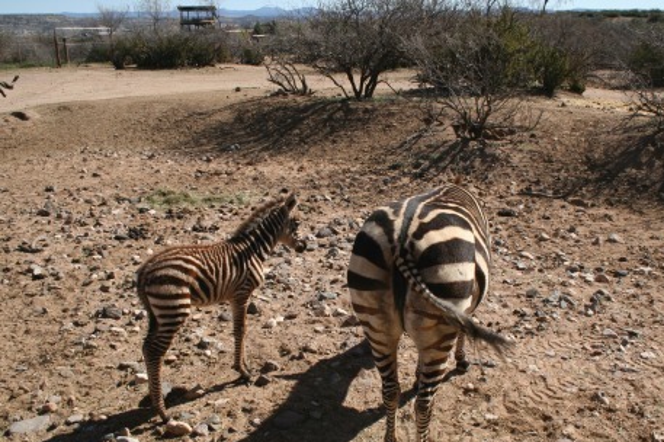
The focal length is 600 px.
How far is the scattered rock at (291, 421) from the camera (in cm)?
467.2
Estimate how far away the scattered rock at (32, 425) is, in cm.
450.4
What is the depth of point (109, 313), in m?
6.051
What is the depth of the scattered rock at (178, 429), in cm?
445.3
